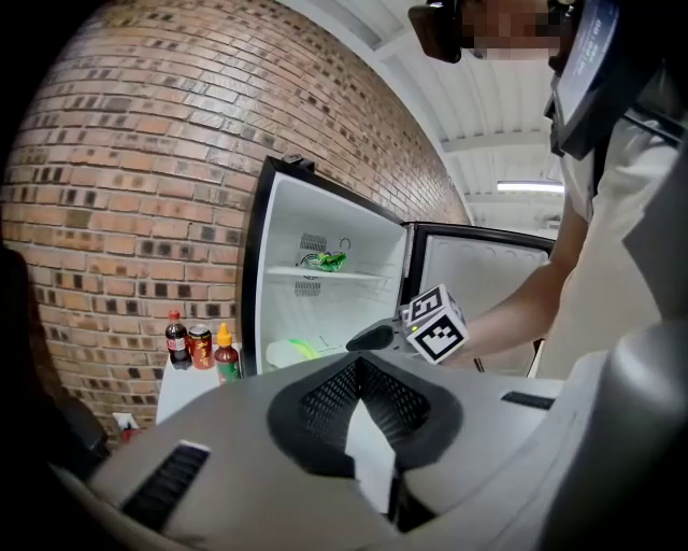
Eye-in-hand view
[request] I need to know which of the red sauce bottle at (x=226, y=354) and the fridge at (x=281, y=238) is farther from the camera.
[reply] fridge
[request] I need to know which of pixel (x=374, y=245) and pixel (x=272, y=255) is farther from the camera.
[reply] pixel (x=374, y=245)
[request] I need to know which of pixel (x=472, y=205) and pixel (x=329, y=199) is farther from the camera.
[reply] pixel (x=472, y=205)
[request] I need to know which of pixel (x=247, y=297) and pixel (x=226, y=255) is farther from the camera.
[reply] pixel (x=226, y=255)
